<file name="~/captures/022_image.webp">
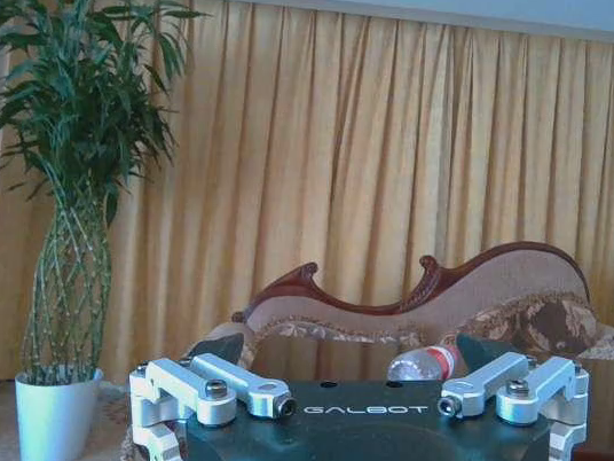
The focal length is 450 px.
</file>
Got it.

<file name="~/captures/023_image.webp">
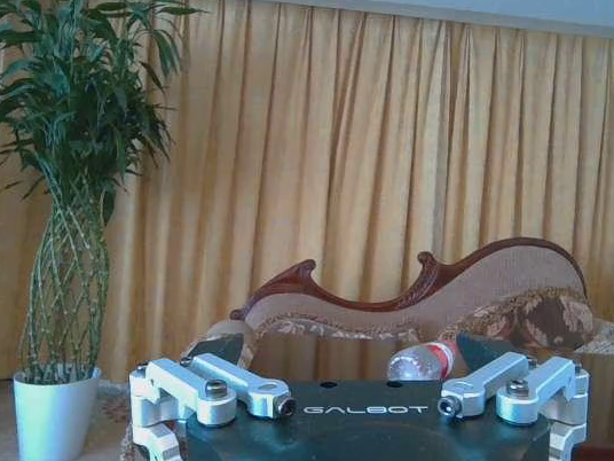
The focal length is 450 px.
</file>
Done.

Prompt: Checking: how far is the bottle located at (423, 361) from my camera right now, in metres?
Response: 0.62

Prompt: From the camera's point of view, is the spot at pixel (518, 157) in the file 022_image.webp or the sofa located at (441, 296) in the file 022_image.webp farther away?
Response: spot at pixel (518, 157) in the file 022_image.webp

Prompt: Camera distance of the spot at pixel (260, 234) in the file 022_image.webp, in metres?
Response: 2.68

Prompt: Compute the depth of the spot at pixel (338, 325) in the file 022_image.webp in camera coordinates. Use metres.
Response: 1.99

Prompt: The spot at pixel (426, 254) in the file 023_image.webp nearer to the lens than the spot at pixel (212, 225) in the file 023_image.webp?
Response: yes

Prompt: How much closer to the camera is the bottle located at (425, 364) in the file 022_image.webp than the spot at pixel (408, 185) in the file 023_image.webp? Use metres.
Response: 2.04

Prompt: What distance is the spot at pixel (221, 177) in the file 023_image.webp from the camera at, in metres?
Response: 2.66

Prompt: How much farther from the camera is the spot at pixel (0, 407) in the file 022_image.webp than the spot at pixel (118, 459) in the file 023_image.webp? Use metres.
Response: 0.55

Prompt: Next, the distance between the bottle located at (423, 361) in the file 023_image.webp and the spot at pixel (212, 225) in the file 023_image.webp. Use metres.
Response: 2.17

